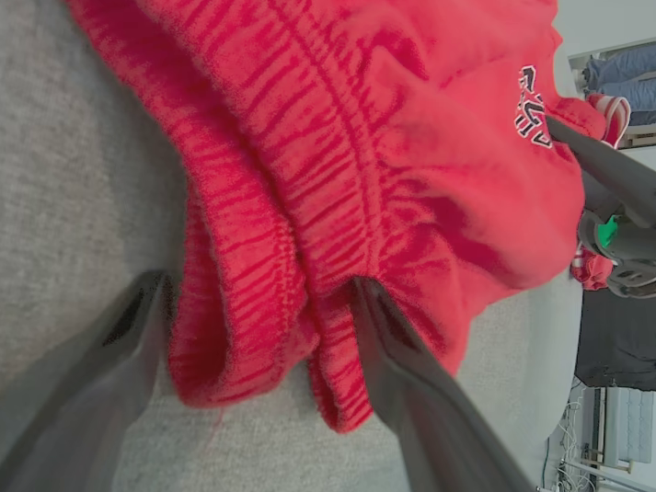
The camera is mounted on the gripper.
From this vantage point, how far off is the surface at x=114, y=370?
6.7 cm
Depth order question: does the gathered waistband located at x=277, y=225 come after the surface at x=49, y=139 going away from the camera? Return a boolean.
True
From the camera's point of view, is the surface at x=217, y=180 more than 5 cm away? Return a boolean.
True
